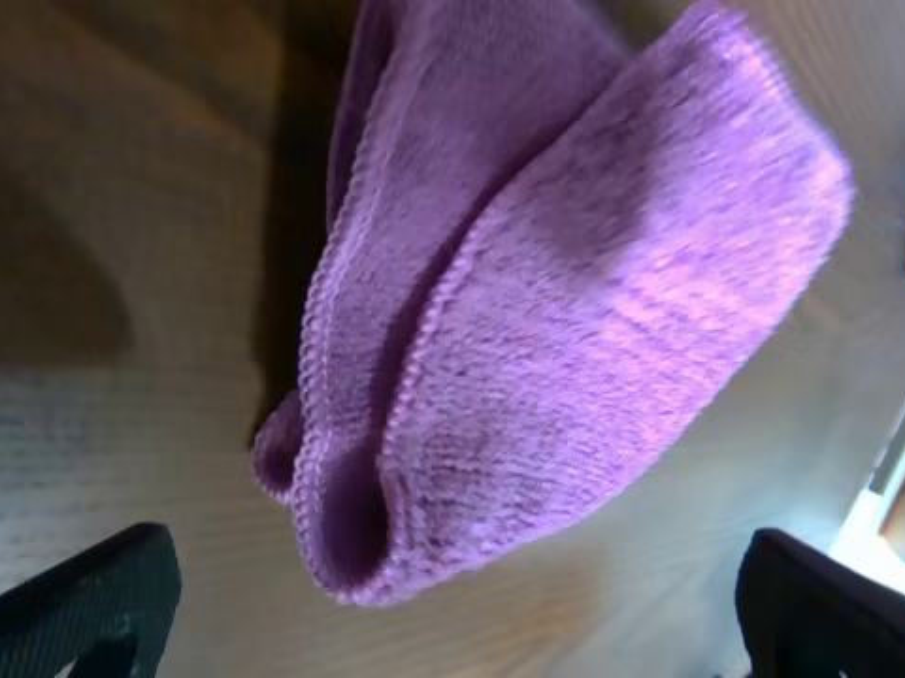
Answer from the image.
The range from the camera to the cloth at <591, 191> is 0.103 meters.
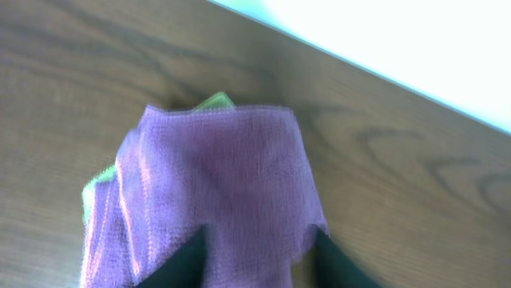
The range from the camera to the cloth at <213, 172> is 0.185 meters.
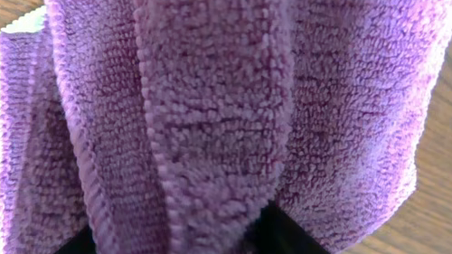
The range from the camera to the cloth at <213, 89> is 0.070 meters.
